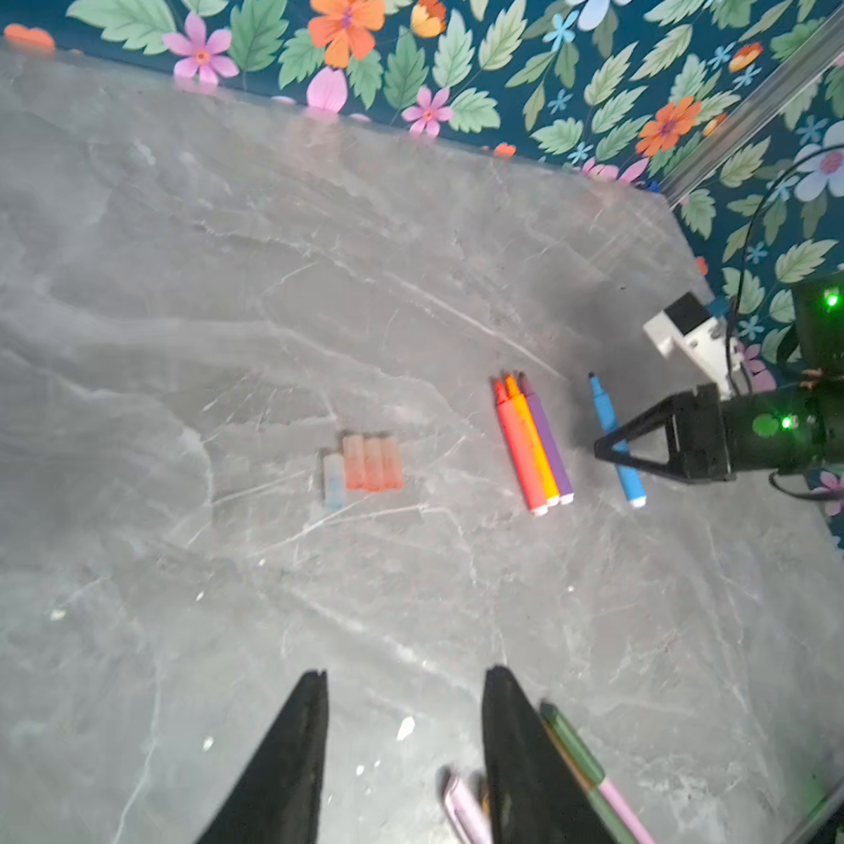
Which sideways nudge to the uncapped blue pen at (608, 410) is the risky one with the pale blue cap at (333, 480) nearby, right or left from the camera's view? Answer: Left
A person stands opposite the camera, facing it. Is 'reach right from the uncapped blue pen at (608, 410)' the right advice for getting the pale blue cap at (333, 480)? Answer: Yes
